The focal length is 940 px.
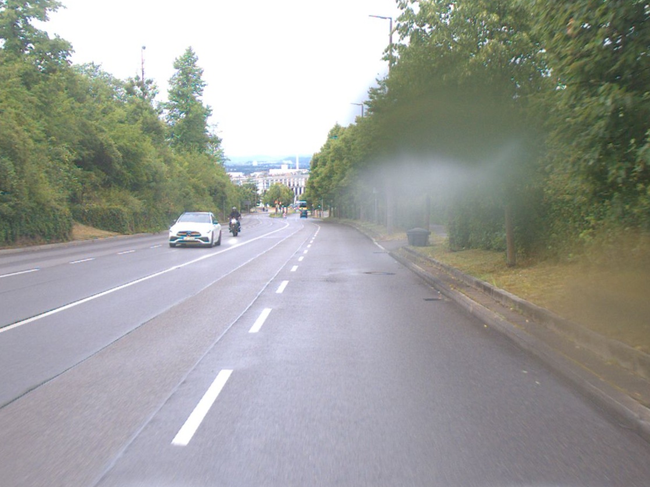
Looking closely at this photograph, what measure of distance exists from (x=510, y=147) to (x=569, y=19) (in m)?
8.32

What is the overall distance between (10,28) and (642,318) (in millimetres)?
41578

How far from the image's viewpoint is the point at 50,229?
37.8 m

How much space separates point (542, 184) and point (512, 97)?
9.07 ft

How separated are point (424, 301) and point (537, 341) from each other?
5995 millimetres

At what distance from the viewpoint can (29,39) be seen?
45.5 metres

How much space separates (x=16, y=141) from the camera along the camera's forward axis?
32900 millimetres

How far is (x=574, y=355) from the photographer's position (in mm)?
9545

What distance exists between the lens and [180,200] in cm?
7619

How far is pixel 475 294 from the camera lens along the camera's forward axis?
16067 mm

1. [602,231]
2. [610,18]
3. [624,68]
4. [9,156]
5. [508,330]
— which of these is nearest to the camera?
[610,18]

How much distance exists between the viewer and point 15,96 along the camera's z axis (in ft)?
125

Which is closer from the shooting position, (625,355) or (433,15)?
(625,355)

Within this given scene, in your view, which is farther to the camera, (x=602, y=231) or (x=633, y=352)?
(x=602, y=231)

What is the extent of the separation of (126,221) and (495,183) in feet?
120

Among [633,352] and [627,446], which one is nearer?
[627,446]

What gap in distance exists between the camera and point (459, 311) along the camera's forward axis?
15134 millimetres

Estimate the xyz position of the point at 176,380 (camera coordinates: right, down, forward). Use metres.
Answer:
(-1.38, 1.21, 8.81)

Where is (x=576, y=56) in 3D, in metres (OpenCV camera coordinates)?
(2.48, -1.76, 9.14)

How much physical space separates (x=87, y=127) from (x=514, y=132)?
37.2m

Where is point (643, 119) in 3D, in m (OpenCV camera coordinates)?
(3.05, -1.13, 8.87)

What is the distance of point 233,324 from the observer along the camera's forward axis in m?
13.1

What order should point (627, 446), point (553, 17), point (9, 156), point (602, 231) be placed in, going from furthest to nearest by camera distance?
point (9, 156) > point (602, 231) > point (553, 17) > point (627, 446)
